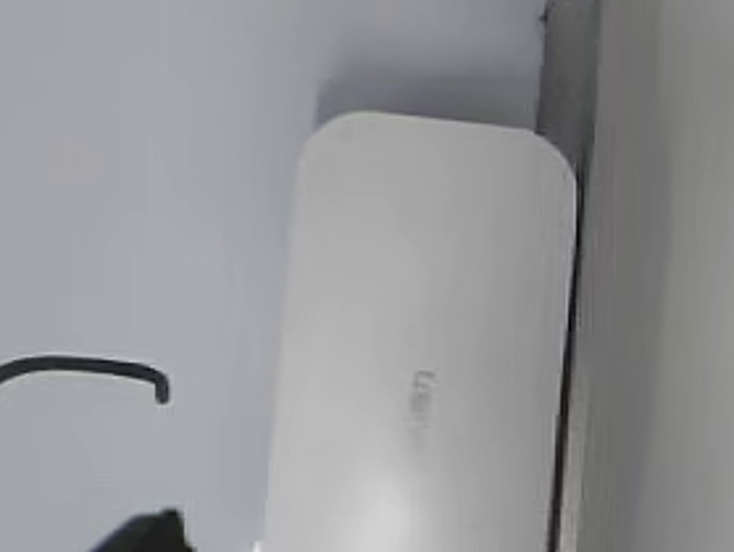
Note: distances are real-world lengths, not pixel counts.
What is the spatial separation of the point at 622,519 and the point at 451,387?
6.0cm

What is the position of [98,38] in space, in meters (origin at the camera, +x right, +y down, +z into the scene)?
(-0.064, -0.057, 0.327)

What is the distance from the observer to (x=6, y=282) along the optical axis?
0.33 meters

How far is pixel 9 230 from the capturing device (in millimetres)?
330

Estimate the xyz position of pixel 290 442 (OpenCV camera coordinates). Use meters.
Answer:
(-0.018, 0.041, 0.318)

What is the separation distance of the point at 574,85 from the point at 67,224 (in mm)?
129

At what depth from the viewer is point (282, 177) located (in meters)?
0.33

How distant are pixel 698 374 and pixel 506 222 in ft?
0.22

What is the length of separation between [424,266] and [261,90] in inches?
2.31

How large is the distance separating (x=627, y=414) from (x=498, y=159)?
0.08m

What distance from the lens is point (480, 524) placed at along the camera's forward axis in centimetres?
31.9

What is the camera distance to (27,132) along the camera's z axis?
1.078 feet

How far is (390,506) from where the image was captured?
1.045 feet

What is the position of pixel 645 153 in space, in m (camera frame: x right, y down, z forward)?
(0.072, -0.032, 0.331)

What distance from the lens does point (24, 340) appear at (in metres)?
0.33

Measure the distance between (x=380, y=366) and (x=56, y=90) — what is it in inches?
4.03

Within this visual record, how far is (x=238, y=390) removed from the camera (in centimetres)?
32.7

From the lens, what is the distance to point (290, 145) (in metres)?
0.33
